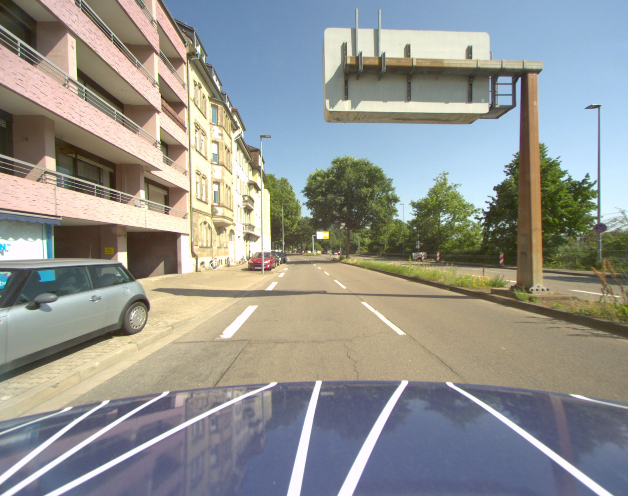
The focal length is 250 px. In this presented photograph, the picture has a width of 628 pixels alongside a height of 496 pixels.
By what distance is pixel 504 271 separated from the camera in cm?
1747

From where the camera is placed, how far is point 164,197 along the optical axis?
16459 millimetres

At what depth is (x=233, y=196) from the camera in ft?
89.4

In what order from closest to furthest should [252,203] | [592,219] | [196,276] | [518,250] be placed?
[518,250] → [196,276] → [592,219] → [252,203]

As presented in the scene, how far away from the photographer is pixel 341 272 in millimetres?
18128

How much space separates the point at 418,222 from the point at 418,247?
692 centimetres

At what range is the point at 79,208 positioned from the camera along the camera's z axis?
8.97 m

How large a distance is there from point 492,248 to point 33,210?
35.1m

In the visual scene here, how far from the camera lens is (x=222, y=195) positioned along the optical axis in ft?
70.4

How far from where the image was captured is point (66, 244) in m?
12.2

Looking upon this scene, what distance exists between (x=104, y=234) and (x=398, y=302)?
13166 millimetres

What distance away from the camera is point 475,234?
1244 inches

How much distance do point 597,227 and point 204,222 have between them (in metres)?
26.0

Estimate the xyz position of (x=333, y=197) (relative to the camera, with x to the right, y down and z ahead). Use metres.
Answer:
(2.19, -5.69, 28.92)

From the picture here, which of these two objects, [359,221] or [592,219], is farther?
[359,221]

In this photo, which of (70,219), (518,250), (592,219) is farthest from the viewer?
(592,219)

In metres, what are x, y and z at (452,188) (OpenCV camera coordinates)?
(20.75, -8.84, 37.82)

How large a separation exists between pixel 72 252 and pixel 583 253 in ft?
98.4

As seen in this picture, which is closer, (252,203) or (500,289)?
(500,289)

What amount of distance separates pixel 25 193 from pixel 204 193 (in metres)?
13.1

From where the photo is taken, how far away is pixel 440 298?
7.89 meters

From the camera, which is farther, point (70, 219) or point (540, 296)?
point (70, 219)

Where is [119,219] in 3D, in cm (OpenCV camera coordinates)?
(-806, -119, 1076)
